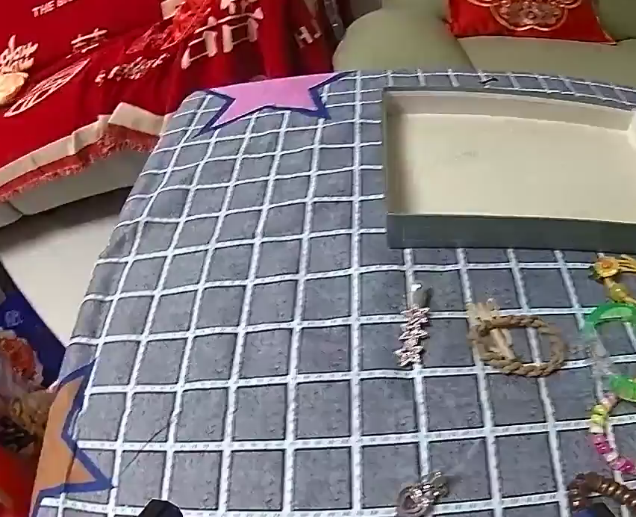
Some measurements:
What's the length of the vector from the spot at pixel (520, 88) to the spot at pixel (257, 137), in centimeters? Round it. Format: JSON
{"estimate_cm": 32}
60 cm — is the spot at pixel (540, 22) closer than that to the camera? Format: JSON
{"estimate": false}
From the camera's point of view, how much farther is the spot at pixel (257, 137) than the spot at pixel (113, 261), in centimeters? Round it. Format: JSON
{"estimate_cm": 10}
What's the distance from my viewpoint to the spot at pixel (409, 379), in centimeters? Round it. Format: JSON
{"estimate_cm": 27}
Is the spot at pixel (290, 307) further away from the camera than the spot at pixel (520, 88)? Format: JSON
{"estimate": false}
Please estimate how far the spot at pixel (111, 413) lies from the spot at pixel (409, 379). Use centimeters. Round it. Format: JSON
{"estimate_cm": 20}
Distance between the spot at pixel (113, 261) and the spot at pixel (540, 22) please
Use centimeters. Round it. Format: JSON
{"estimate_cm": 102}
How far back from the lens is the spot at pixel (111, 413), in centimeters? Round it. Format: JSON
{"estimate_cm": 28}
